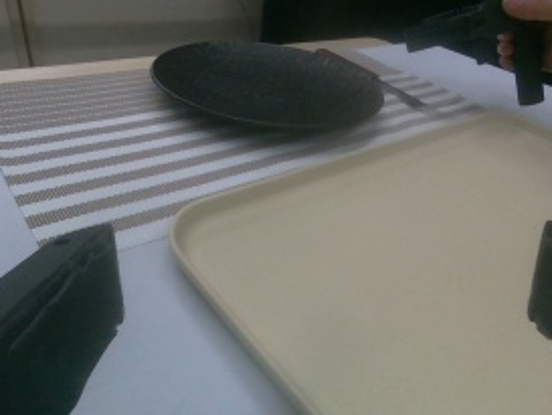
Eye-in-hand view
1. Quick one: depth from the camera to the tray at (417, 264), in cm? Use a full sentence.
The camera's distance to the tray at (417, 264) comes out to 24.4cm.
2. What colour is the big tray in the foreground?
Pale yellow or beige
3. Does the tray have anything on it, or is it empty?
The part of the tray that can be seen is empty.
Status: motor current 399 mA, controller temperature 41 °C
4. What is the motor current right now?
399 mA
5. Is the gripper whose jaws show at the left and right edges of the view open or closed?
Open
